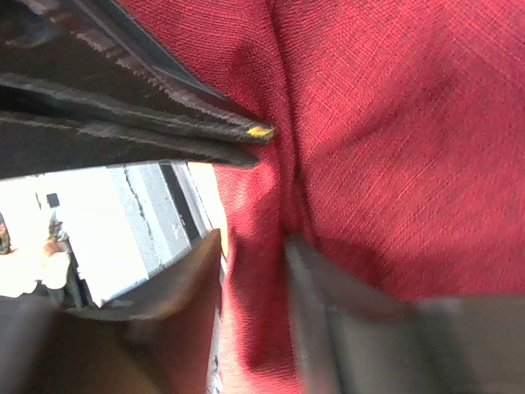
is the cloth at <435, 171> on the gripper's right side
yes
